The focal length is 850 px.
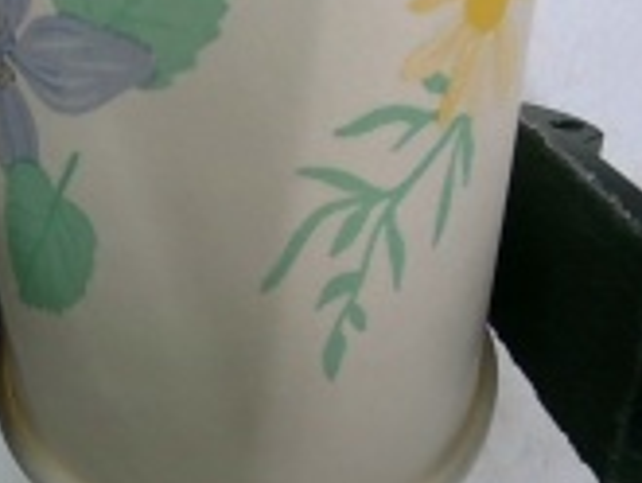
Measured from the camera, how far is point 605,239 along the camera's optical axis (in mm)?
90

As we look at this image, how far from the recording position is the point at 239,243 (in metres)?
0.073

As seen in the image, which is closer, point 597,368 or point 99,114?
point 99,114

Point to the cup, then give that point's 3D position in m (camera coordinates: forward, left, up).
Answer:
(243,134), at (0.068, 0.006, 0.009)

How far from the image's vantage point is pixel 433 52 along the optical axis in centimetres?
7.1

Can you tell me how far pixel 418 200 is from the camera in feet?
0.254

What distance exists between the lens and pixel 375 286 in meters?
0.079

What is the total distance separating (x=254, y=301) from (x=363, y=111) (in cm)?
1.9

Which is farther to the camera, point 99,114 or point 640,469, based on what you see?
point 640,469

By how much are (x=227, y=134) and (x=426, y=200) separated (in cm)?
2.0

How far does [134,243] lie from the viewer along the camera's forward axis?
7.3 cm

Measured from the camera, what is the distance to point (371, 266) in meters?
0.078

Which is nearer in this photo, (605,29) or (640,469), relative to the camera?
(640,469)

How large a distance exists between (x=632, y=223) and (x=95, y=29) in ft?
0.178

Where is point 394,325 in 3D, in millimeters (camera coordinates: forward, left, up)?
(83, -7, -8)

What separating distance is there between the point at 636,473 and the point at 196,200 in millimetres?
54

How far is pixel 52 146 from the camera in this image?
71mm

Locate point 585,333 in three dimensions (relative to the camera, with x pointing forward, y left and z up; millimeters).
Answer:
(94, -27, -9)
